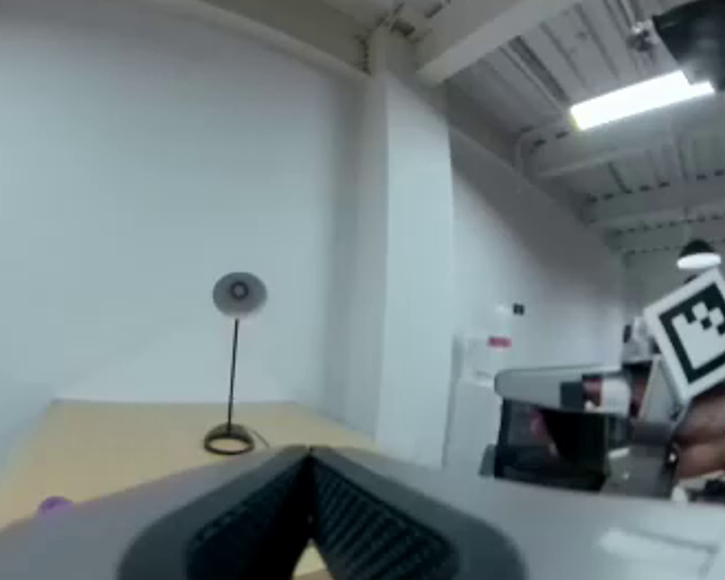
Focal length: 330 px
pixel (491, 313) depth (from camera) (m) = 2.37
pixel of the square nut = no square nut in this image
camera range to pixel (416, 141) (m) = 1.61
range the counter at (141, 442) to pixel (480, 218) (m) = 2.34
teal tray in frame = no
